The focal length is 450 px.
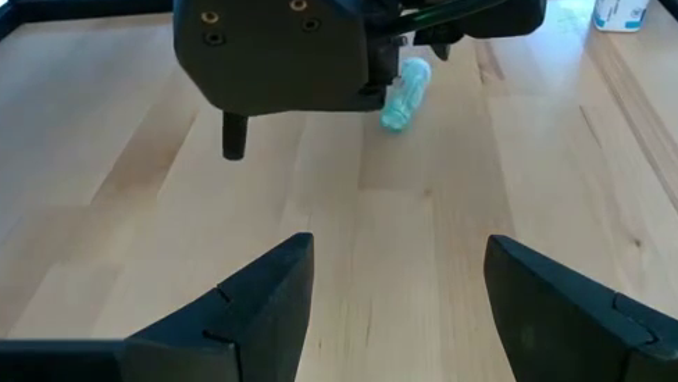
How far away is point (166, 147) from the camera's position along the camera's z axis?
355 mm

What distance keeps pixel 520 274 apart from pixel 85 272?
27.4 cm

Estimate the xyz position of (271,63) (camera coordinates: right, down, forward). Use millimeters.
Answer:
(-21, -40, 141)

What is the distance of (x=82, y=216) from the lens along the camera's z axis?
12.37 inches

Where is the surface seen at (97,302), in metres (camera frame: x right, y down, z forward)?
(-0.138, 0.063, 0.264)

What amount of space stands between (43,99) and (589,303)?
19.20 inches

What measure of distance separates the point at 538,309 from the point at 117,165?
0.340 meters

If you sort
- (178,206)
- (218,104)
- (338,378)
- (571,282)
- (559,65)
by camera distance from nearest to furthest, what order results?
1. (571,282)
2. (218,104)
3. (338,378)
4. (178,206)
5. (559,65)

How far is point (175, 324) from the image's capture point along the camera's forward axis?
66 mm

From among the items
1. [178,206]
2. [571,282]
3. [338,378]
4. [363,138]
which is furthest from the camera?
[363,138]

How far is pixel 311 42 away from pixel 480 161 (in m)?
0.197

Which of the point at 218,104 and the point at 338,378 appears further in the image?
the point at 338,378

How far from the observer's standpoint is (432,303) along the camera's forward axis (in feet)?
0.769

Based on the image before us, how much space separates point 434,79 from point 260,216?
18.7cm

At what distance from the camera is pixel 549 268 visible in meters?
0.081

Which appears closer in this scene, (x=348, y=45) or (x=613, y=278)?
(x=348, y=45)

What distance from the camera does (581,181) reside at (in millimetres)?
276

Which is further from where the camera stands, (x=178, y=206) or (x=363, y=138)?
(x=363, y=138)

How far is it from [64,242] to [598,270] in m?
0.324

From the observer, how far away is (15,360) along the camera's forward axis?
0.120ft

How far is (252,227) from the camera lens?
0.288 meters

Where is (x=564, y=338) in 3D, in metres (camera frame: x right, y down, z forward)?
(0.036, 0.023, 0.070)

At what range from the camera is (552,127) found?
1.032 feet
